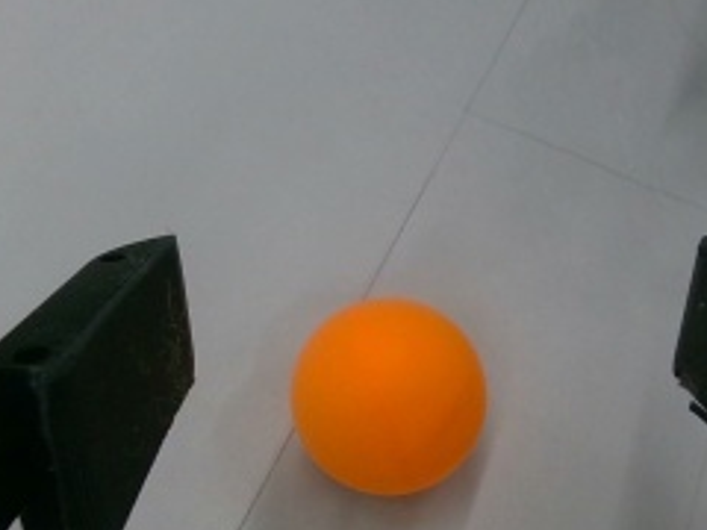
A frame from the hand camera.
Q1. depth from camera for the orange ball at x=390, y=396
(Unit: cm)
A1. Roughly 11.5 cm.

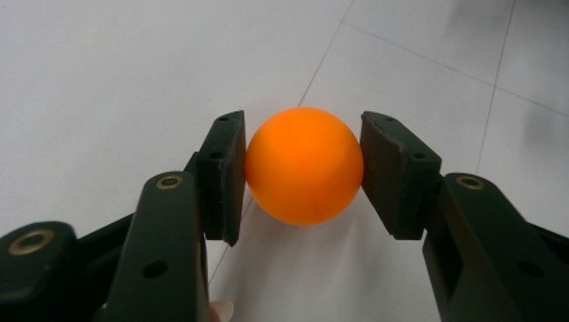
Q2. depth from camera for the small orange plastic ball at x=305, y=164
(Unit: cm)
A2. Roughly 8.8 cm.

